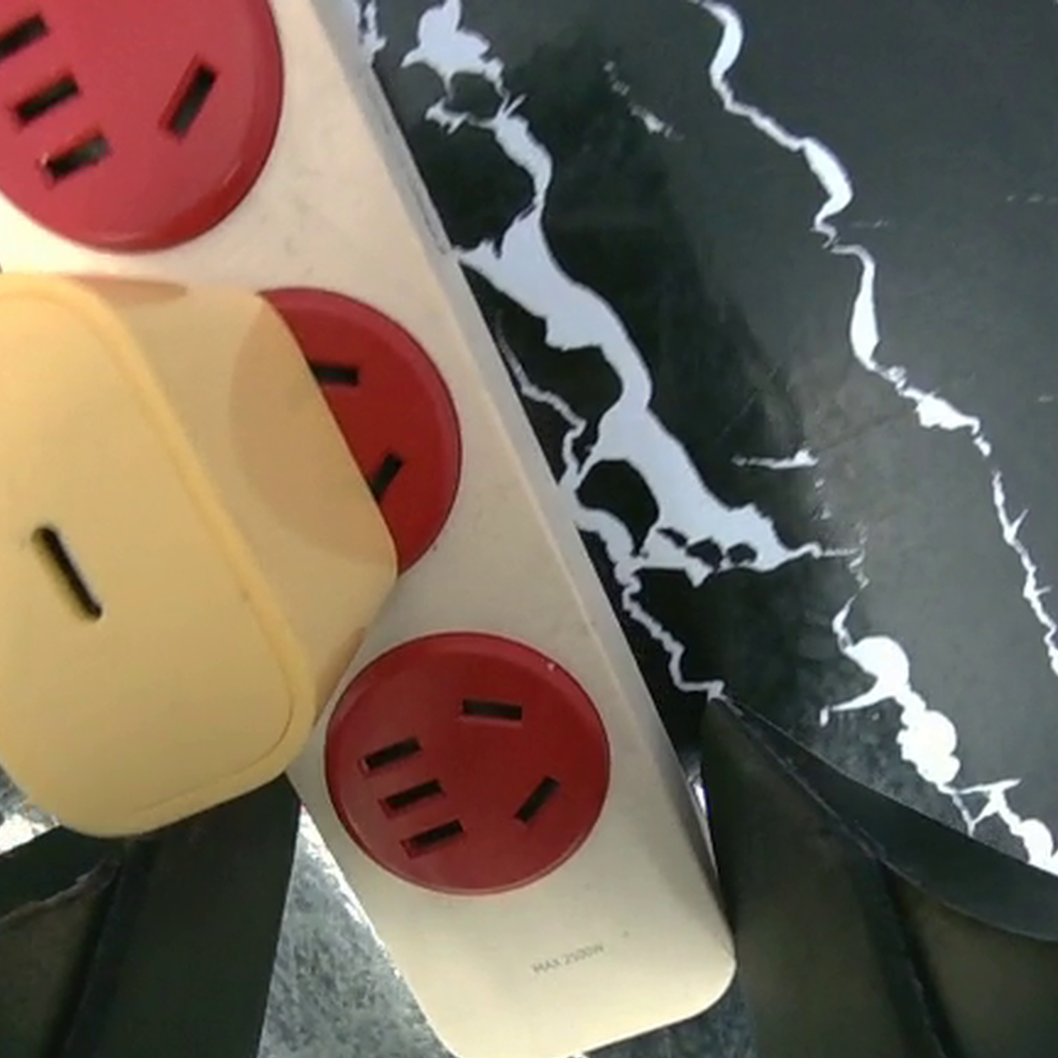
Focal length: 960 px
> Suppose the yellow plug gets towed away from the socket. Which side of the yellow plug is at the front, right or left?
left
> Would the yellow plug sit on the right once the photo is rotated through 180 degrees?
yes
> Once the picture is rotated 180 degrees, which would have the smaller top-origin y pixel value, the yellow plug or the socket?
the socket
